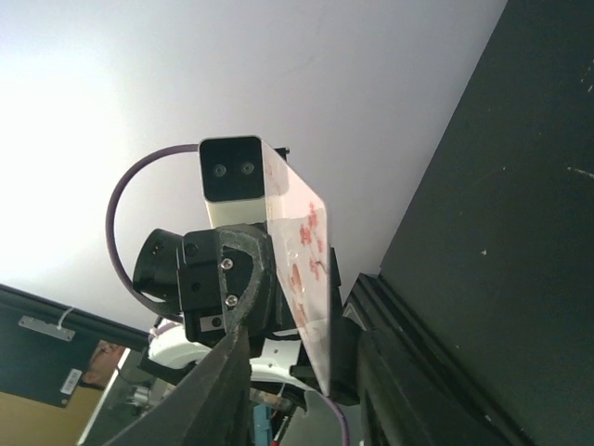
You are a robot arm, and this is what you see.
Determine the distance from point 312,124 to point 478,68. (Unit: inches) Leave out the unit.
11.8
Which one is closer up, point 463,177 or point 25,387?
point 463,177
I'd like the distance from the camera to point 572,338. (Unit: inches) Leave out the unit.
11.5
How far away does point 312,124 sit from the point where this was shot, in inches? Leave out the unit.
27.2
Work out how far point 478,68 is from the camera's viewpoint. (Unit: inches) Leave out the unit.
24.2
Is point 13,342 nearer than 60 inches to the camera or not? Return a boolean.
true
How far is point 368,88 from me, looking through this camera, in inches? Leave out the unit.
26.9
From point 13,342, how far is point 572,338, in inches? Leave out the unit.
39.1
